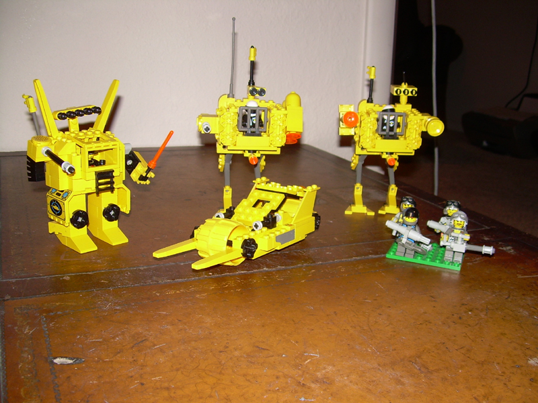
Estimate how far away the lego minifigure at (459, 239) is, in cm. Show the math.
Endpoints: (427, 221), (494, 252)
Actual size ~ 6.3 cm
Size in the image = sqrt((494 - 427)**2 + (252 - 221)**2) = 74 px
Focal length ~ 590 px
Depth = focal length * actual size / size in the image = 590 * 6.3 / 74 = 50.2 cm
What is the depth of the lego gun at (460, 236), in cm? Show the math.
Endpoints: (427, 225), (494, 252)
Actual size ~ 6.2 cm
Size in the image = sqrt((494 - 427)**2 + (252 - 225)**2) = 72 px
Depth = focal length * actual size / size in the image = 590 * 6.2 / 72 = 50.8 cm
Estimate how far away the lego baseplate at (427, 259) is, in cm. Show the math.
Endpoints: (388, 251), (461, 264)
Actual size ~ 6.8 cm
Size in the image = sqrt((461 - 388)**2 + (264 - 251)**2) = 74 px
Depth = focal length * actual size / size in the image = 590 * 6.8 / 74 = 54.2 cm
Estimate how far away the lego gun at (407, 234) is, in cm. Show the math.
Endpoints: (385, 223), (429, 247)
Actual size ~ 4.3 cm
Size in the image = sqrt((429 - 385)**2 + (247 - 223)**2) = 50 px
Depth = focal length * actual size / size in the image = 590 * 4.3 / 50 = 50.7 cm
